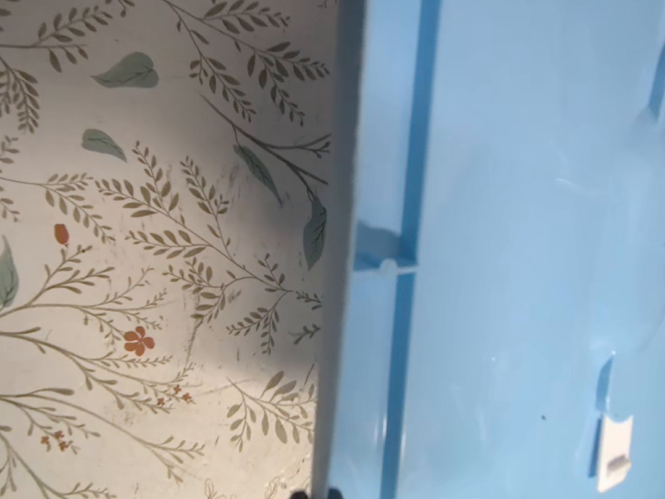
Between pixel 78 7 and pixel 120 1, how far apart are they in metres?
0.02

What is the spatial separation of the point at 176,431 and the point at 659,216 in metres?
0.23

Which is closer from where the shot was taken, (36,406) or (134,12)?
(36,406)

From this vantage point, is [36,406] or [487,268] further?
[36,406]

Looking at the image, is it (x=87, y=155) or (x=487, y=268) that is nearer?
(x=487, y=268)

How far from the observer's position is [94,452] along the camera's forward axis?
203mm

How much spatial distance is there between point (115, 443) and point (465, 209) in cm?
20.8

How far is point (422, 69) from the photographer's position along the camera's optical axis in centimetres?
8.5

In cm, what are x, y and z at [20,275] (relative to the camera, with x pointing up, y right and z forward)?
(-1.2, -15.5, 19.9)

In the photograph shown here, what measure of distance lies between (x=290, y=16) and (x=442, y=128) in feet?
0.66

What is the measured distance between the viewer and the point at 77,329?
205 millimetres

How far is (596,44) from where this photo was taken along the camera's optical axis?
10.9cm

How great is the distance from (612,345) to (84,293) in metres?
0.23

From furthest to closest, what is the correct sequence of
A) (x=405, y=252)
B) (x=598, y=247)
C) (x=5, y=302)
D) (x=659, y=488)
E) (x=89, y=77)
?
(x=89, y=77), (x=5, y=302), (x=659, y=488), (x=598, y=247), (x=405, y=252)

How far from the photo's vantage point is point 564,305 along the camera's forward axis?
12.1cm

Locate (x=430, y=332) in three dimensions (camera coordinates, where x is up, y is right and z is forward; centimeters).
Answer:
(-1.9, 2.3, 9.9)

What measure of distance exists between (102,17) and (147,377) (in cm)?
17.9

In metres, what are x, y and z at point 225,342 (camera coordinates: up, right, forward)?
(-0.049, -0.060, 0.228)

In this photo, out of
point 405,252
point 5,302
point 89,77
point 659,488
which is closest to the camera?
point 405,252

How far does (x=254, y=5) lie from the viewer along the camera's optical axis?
24.8 centimetres

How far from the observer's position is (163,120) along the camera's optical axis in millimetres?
227

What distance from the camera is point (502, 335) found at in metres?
0.11

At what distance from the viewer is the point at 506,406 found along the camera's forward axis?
116 millimetres
